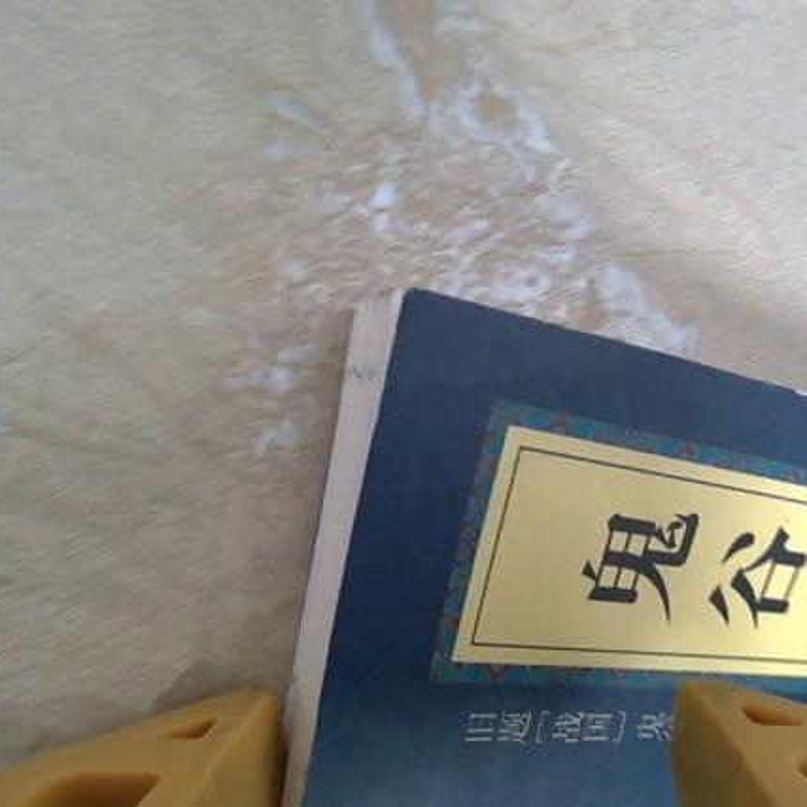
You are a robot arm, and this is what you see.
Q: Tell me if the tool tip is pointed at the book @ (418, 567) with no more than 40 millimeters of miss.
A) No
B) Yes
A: B
